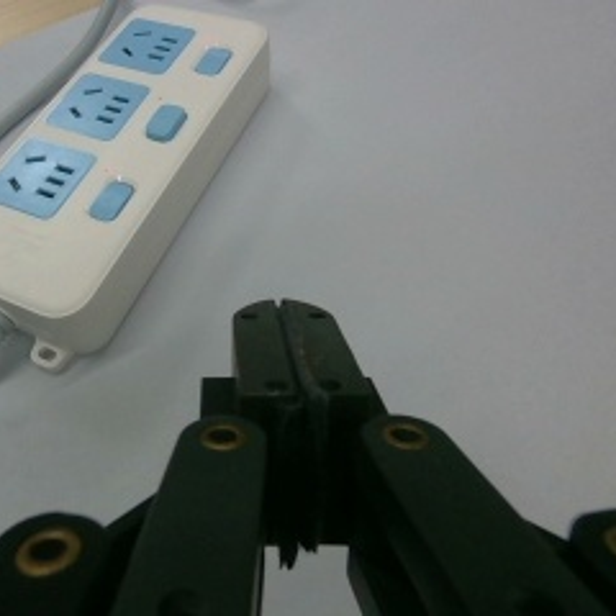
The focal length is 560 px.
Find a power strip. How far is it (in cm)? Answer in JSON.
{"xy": [47, 250], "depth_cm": 19.3}
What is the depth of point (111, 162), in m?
0.212
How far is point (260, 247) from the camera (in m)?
0.224
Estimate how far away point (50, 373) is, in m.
0.202
